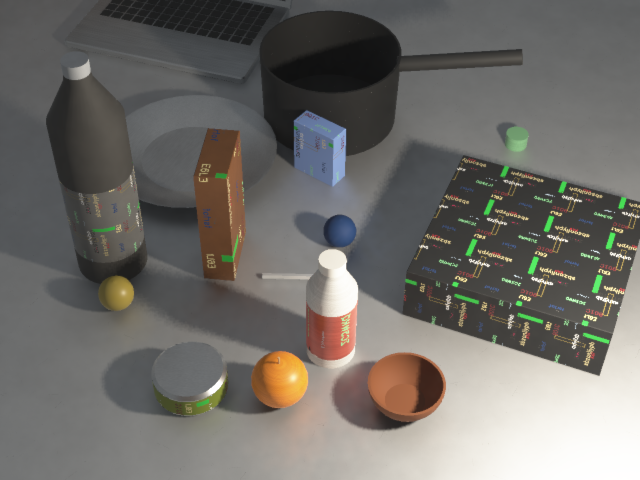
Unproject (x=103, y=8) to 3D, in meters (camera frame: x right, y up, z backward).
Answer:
(-0.357, 0.381, -1.736)

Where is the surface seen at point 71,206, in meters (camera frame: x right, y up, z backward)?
(-0.292, 0.039, -1.238)

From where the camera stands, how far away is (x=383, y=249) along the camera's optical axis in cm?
136.8

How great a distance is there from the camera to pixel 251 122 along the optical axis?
152.2 centimetres

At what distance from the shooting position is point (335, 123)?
1449 mm

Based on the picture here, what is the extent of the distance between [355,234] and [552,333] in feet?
0.948

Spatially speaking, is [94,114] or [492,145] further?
[492,145]

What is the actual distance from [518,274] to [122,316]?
1.571 ft

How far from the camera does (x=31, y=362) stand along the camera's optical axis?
4.050 ft

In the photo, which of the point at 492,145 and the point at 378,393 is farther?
the point at 492,145

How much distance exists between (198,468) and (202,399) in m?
0.075

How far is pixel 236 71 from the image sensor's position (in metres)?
1.616

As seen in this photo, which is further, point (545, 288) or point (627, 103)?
point (627, 103)

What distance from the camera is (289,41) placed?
1.560m

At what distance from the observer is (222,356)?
1202 millimetres

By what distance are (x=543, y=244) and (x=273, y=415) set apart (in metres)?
0.383

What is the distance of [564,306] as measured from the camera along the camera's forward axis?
119.7cm
